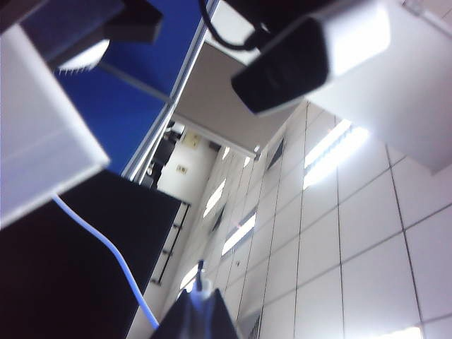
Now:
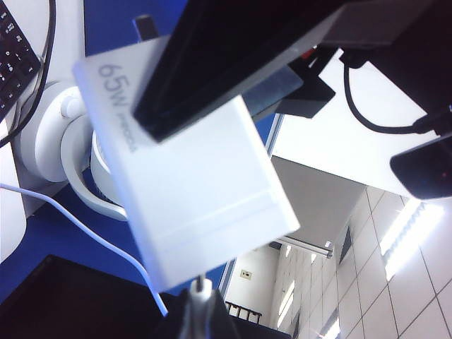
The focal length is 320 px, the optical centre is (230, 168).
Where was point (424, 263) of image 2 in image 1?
[336, 179]
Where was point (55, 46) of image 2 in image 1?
out of view
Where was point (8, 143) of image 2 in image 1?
out of view
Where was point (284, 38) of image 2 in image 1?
moved
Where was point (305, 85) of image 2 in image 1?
moved
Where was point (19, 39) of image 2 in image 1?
out of view
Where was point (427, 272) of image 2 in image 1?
[337, 186]
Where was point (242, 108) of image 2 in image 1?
moved
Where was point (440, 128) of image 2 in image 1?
moved
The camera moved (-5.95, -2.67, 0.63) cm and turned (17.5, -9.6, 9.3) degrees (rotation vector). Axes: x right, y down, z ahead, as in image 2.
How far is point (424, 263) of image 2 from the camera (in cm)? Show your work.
Match in image 1: (336, 179)
Lens distortion: small
With the camera's turn undone = (336, 179) rotated by (-17.5, 9.6, -9.3) degrees = (417, 261)
Disparity in x = 417 − 424 = -7 px, too small to triangulate
Depth by eye ≈ 333.8 cm
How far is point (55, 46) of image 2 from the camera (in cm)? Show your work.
Match in image 1: out of view, so can't triangulate
Depth by eye ≈ 57.7 cm
